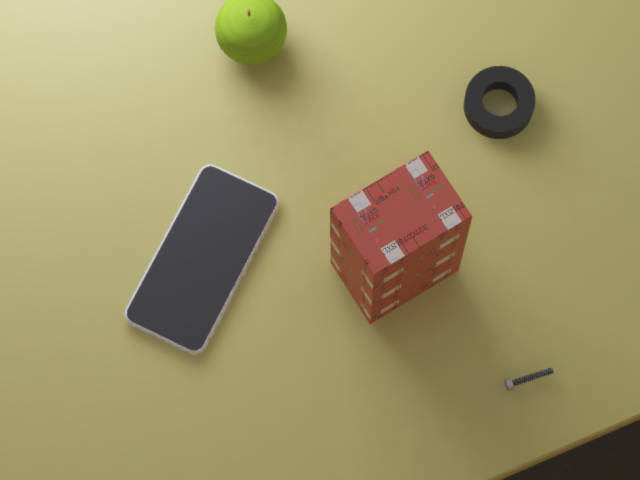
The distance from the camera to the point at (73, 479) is 1.47 m.
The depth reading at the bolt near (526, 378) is 1.48 m.
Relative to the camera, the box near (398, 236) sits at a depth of 1.35 m.
